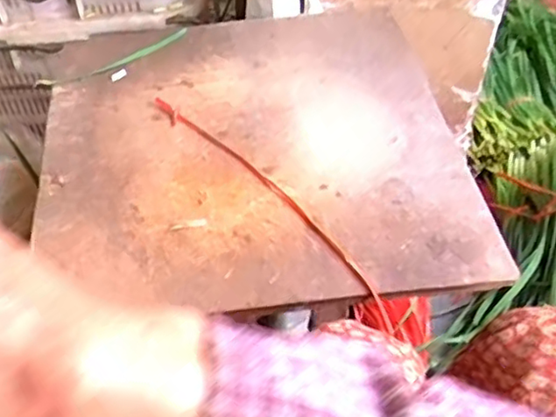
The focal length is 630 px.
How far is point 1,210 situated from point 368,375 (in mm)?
732

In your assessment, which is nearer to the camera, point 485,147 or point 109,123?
point 109,123

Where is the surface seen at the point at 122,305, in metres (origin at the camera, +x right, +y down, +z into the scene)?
(-0.132, 0.082, 0.526)

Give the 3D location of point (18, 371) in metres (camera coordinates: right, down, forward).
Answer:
(-0.078, 0.049, 0.184)

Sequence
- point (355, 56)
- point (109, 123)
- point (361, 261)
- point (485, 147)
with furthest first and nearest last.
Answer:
1. point (485, 147)
2. point (355, 56)
3. point (109, 123)
4. point (361, 261)

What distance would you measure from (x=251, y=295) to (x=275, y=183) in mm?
131

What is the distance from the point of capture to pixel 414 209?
1.976 feet

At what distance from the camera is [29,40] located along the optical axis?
0.902m

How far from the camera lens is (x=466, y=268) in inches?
21.79

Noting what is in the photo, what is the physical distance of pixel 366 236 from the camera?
1.907 ft

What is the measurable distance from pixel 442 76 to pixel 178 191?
514 mm

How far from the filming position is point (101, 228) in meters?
0.583

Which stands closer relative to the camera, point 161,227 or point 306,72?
point 161,227

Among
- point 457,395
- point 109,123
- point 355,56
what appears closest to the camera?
point 457,395

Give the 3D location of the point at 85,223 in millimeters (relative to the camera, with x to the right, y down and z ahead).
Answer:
(-183, 14, 588)

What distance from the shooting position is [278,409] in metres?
0.209

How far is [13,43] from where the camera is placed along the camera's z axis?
902 millimetres

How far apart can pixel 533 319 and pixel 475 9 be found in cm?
46.8

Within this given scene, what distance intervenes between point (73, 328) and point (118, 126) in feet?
1.651

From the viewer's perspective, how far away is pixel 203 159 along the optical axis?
25.41 inches

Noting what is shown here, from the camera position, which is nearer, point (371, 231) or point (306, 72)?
point (371, 231)

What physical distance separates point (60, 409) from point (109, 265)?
1.247 ft

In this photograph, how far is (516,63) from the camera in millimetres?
1255
